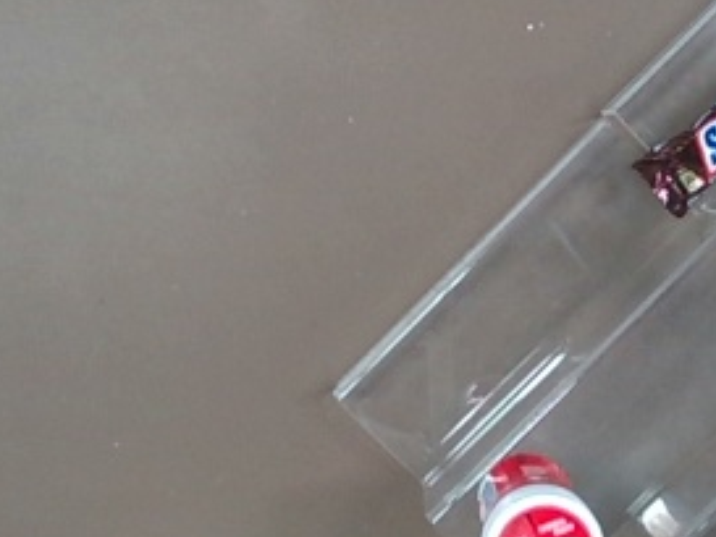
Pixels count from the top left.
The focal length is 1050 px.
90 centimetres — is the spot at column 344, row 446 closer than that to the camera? yep
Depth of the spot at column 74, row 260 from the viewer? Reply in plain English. From the viewpoint of this photo, the spot at column 74, row 260 is 61.7 centimetres away.
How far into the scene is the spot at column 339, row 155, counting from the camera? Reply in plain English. The distance between the lens and the spot at column 339, row 155 is 60.7 centimetres.
